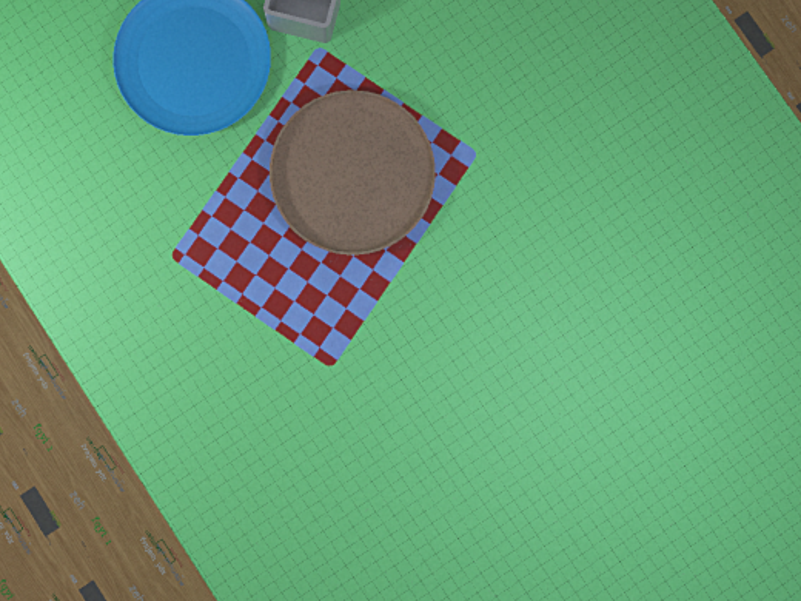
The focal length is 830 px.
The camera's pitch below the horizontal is 86 deg.
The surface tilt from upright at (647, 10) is 90 deg.
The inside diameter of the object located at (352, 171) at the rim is 221 mm.
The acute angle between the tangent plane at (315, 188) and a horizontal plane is 0 deg.
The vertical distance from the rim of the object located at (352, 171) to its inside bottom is 14 mm.
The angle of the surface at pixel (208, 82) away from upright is 90 deg.
